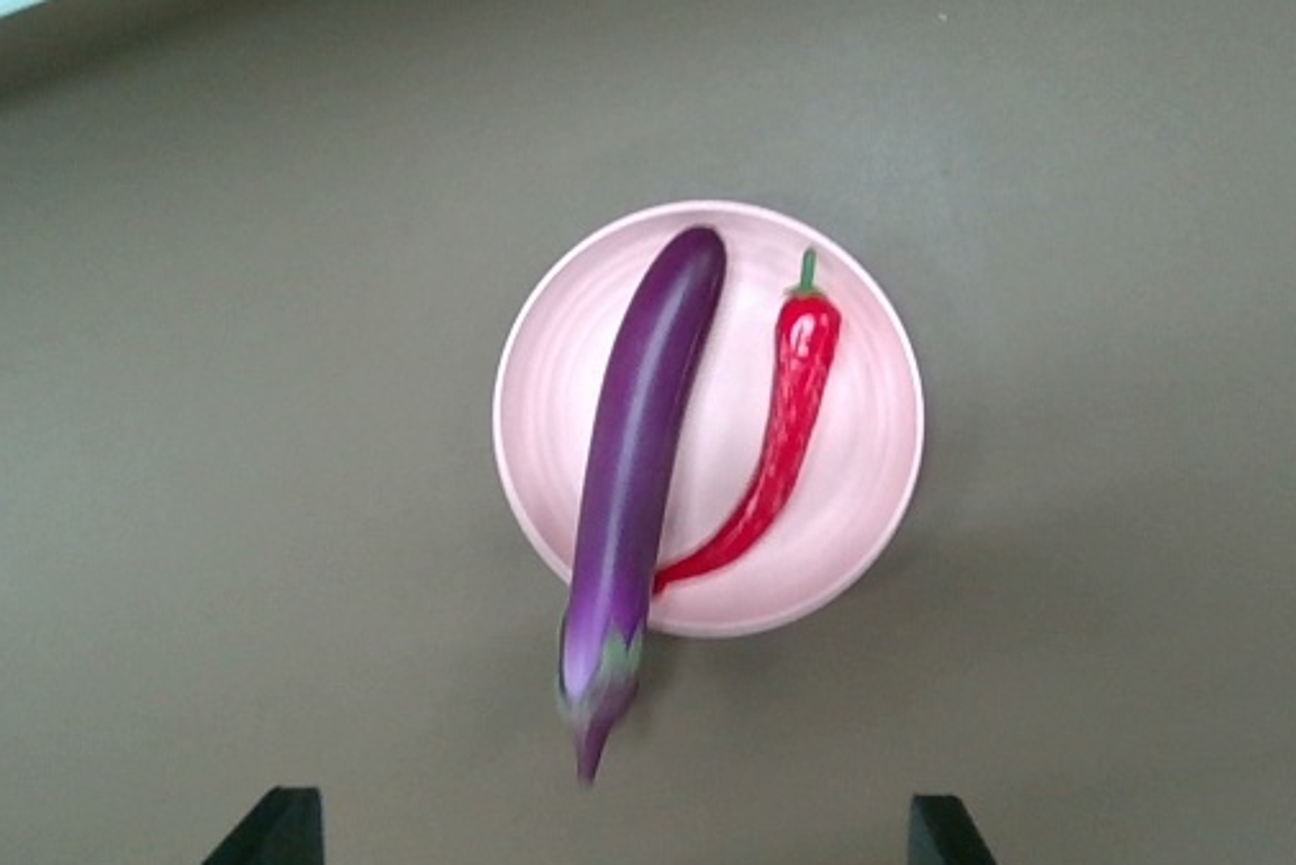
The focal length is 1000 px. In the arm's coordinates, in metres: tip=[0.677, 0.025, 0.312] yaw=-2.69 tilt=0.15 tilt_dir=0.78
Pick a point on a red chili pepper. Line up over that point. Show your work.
Red chili pepper: pixel (809, 322)
Spot straight below the gripper: (752, 483)
Error right in the image ~ 0.026 m
Error up in the image ~ 0.074 m
Image right, in the arm's axes = (cos(yaw), sin(yaw)) = (cos(-2.69), sin(-2.69)) = (-0.900, -0.436)
Image up, in the arm's axes = (-sin(yaw), cos(yaw)) = (0.436, -0.900)
Move = error right * image right + error up * image up = 0.026 * (-0.900, -0.436) + 0.074 * (0.436, -0.900) = (0.009, -0.078) m
Goal = tip + move = (0.677, 0.025) + (0.009, -0.078) = (0.686, -0.053) m
Length of the move = sqrt(0.009**2 + (-0.078)**2) = 0.079 m
Already lined up (within 0.02 m)? 0.079 >= 0.02, so no
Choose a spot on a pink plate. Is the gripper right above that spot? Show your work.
Pink plate: pixel (843, 514)
Spot straight below the gripper: (752, 483)
Error right in the image ~ 0.041 m
Error up in the image ~ -0.017 m
Image right, in the arm's axes = (cos(yaw), sin(yaw)) = (cos(-2.69), sin(-2.69)) = (-0.900, -0.436)
Image up, in the arm's axes = (-sin(yaw), cos(yaw)) = (0.436, -0.900)
Move = error right * image right + error up * image up = 0.041 * (-0.900, -0.436) + (-0.017) * (0.436, -0.900) = (-0.044, -0.003) m
Goal = tip + move = (0.677, 0.025) + (-0.044, -0.003) = (0.633, 0.022) m
Length of the move = sqrt((-0.044)**2 + (-0.003)**2) = 0.044 m
Lined up (within 0.02 m)? 0.044 >= 0.02, so no
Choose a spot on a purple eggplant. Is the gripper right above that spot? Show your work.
Purple eggplant: pixel (660, 334)
Spot straight below the gripper: (752, 483)
Error right in the image ~ -0.038 m
Error up in the image ~ 0.070 m
Image right, in the arm's axes = (cos(yaw), sin(yaw)) = (cos(-2.69), sin(-2.69)) = (-0.900, -0.436)
Image up, in the arm's axes = (-sin(yaw), cos(yaw)) = (0.436, -0.900)
Move = error right * image right + error up * image up = -0.038 * (-0.900, -0.436) + 0.070 * (0.436, -0.900) = (0.065, -0.046) m
Goal = tip + move = (0.677, 0.025) + (0.065, -0.046) = (0.742, -0.021) m
Length of the move = sqrt(0.065**2 + (-0.046)**2) = 0.080 m
Lined up (within 0.02 m)? 0.080 >= 0.02, so no
